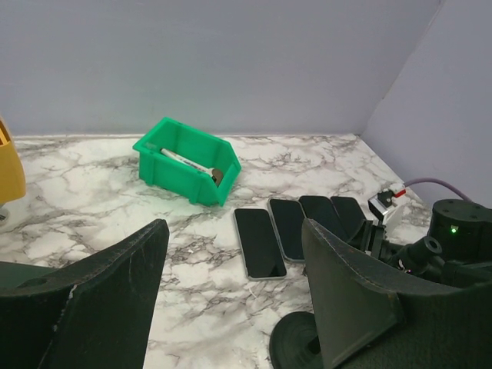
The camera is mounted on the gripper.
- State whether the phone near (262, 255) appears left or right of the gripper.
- right
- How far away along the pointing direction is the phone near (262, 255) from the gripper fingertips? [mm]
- about 161 mm
